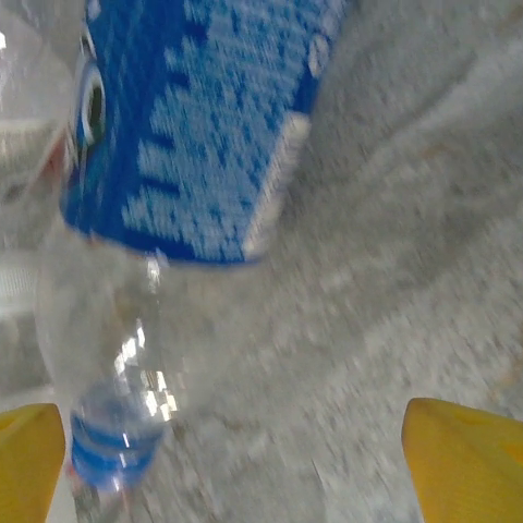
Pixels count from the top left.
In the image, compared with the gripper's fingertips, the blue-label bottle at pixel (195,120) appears higher.
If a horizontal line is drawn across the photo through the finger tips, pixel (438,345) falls above it.
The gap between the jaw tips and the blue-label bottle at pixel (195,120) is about 2.5 in.
